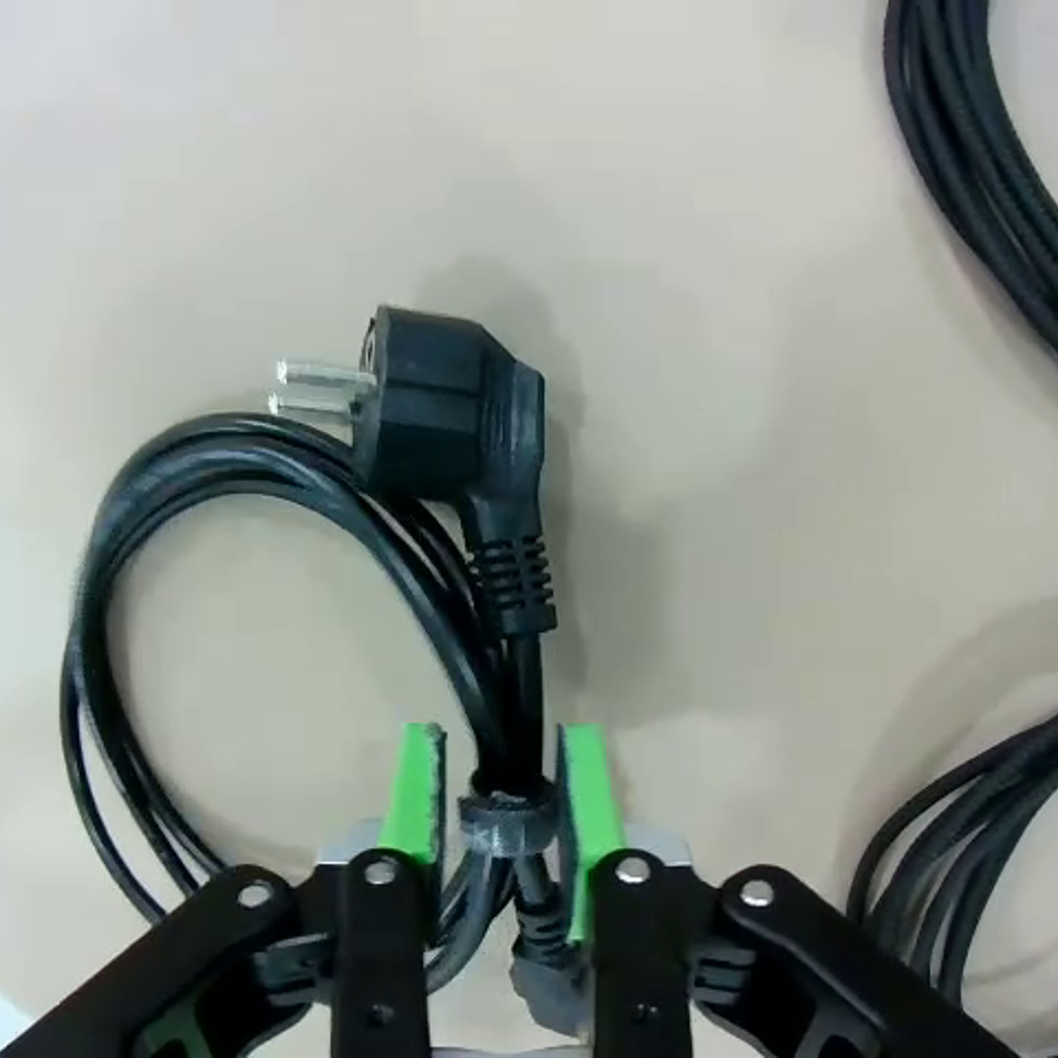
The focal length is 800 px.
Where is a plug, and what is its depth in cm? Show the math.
Pixel: (441, 408)
Endpoints: (415, 497), (537, 373)
Size in the image = √((537 - 415)² + (497 - 373)²) = 174 px
Real size ≈ 3.3 cm
Distance = focal length × real size / size in the image = 800 × 3.3 / 174 = 15.2 cm
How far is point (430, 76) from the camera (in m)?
0.158
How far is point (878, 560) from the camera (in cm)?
14.9
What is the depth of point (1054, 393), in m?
0.129
